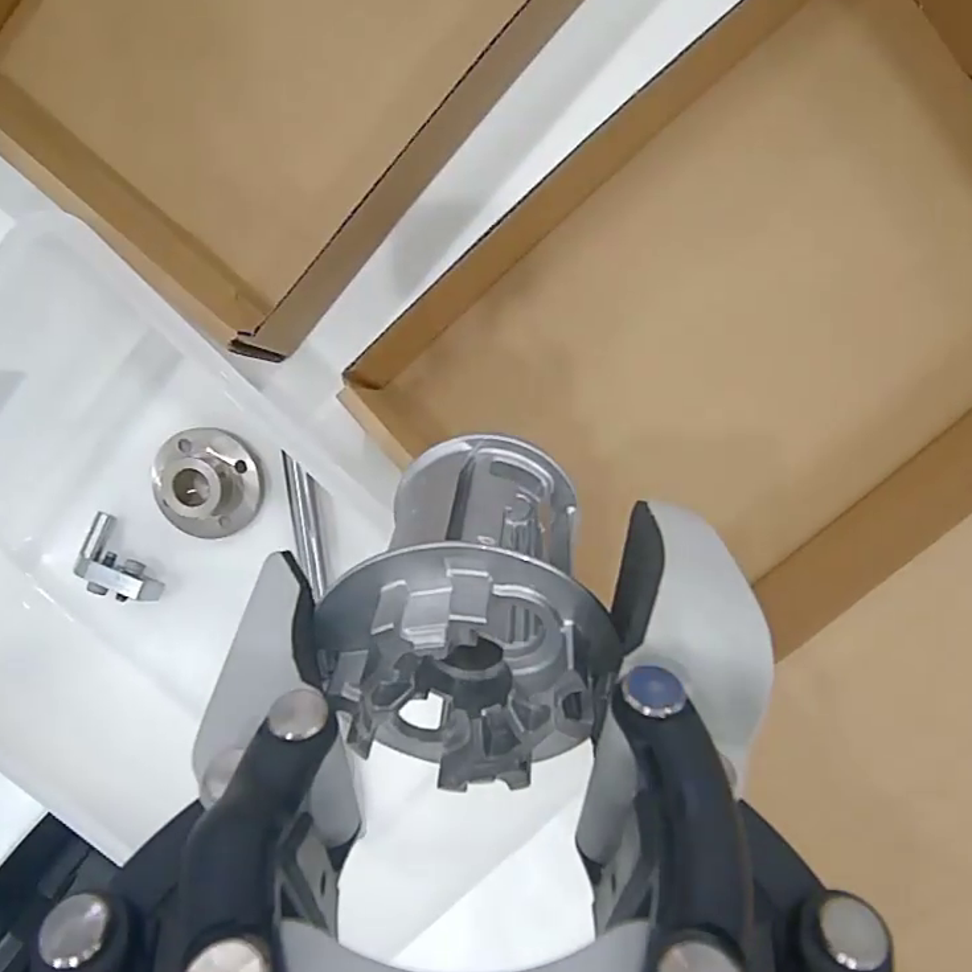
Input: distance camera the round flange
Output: Roughly 0.325 m
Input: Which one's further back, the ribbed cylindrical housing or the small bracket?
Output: The small bracket
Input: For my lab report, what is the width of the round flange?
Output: Roughly 0.054 m
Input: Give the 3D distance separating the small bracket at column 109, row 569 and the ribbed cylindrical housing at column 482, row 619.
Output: Roughly 0.294 m
